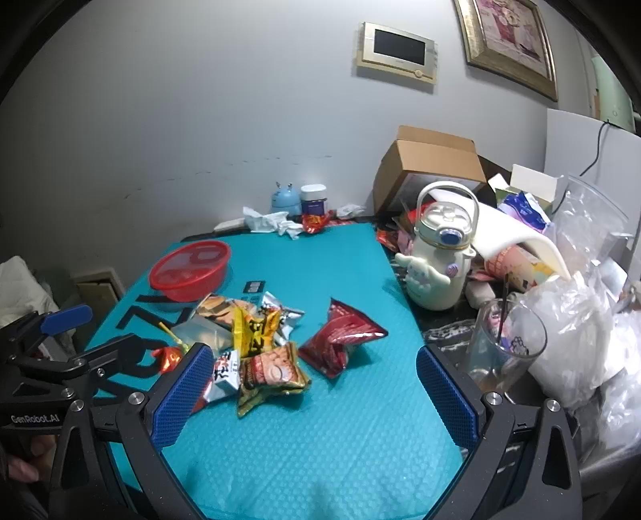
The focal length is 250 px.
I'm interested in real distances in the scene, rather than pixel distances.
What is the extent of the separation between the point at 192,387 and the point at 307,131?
677mm

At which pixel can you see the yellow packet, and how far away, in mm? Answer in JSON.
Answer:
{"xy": [257, 330], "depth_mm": 303}

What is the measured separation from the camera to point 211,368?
0.337 feet

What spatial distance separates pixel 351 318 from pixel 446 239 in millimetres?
162

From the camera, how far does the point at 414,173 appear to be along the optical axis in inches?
18.27

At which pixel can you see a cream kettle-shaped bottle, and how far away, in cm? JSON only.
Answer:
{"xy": [441, 255], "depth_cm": 30.6}

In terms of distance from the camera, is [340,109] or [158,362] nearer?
[158,362]

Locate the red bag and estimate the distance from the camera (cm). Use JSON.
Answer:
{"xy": [341, 339], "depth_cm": 26.5}

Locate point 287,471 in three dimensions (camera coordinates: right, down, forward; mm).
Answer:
(-27, 198, 186)

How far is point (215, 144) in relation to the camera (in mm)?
600

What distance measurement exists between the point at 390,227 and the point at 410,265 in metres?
0.315

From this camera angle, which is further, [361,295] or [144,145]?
[144,145]

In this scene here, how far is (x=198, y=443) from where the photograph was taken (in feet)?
0.680

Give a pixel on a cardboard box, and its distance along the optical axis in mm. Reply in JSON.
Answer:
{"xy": [432, 169], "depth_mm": 458}

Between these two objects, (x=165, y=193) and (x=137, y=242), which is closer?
(x=165, y=193)

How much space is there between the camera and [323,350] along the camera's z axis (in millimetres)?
273

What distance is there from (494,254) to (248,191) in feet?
2.113

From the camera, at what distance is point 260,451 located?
0.674ft

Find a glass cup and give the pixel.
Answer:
(504, 345)

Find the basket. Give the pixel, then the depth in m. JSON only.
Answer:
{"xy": [190, 270], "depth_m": 0.518}

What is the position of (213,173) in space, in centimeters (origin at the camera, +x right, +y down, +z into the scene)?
(-30.3, -29.5, 64.7)

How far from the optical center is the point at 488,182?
45.5 cm

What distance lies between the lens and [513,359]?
18.4cm
